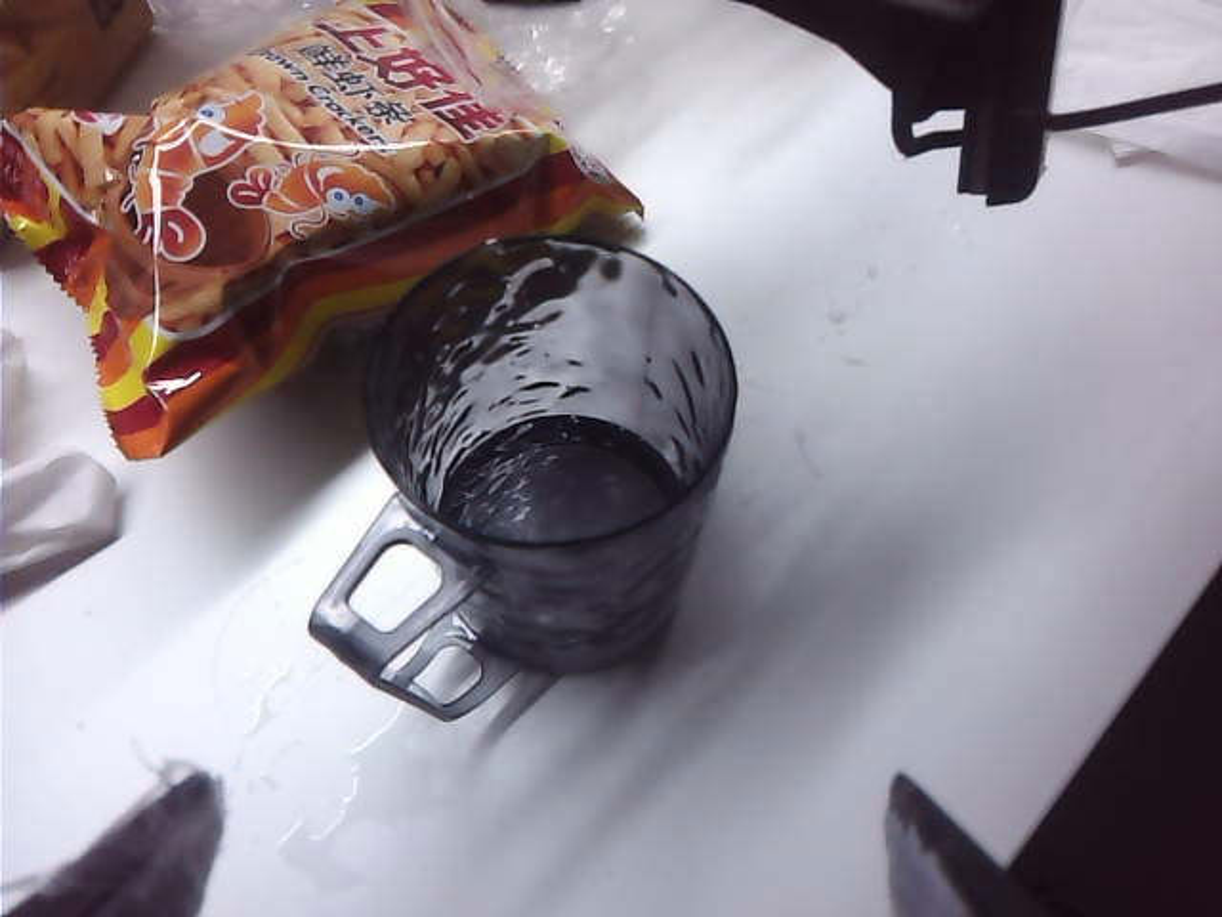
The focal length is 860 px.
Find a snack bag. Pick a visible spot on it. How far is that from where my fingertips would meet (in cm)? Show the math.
Where the fingertips would meet: pixel (542, 808), depth ≈ 9.5 cm
Snack bag: pixel (289, 182), depth ≈ 24.2 cm
Ahead = object depth - fingertip depth = 24.2 - 9.5 = 14.7 cm
Right of the fingertips ≈ -8.5 cm
Down from the fingertips ≈ -11.5 cm
Total distance = √(ahead² + right² + down²) = √(14.7² + (-8.5)² + (-11.5)²) = 20.5 cm
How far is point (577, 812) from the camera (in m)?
0.228
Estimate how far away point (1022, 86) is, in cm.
17.0
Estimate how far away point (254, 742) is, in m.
0.233
